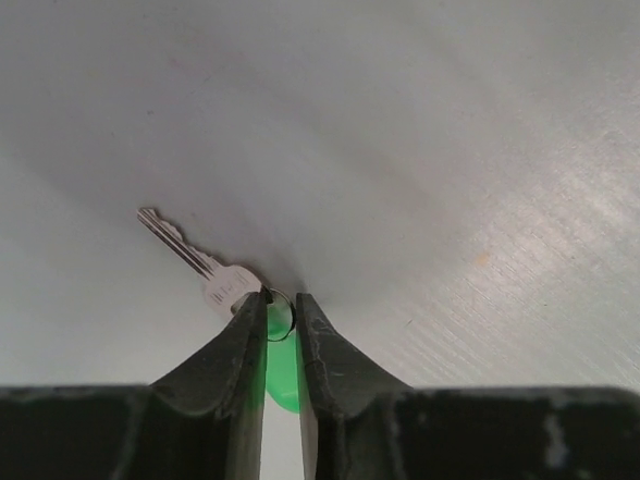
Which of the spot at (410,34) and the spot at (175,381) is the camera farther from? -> Farther: the spot at (410,34)
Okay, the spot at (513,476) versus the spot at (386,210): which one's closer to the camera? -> Going with the spot at (513,476).
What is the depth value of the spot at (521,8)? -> About 0.100 meters.
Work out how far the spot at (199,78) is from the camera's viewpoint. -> It's 0.124 meters away.
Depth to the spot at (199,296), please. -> About 0.163 meters.
